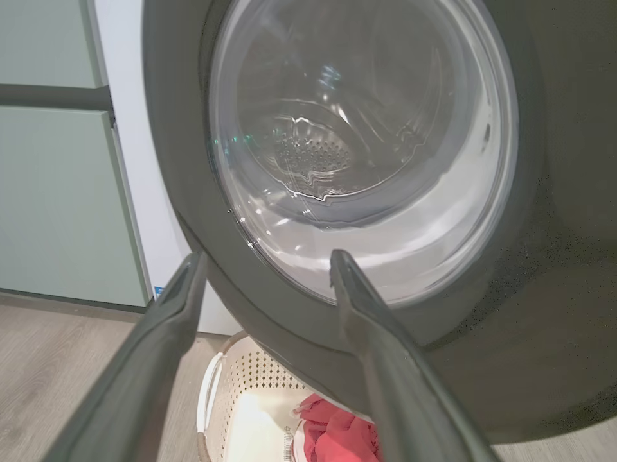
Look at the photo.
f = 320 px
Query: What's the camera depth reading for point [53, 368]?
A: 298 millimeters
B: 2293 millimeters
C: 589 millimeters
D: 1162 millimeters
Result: C
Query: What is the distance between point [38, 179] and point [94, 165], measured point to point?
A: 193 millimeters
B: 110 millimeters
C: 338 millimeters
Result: B
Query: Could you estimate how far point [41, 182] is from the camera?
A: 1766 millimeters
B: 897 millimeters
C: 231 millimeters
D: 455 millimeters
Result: D
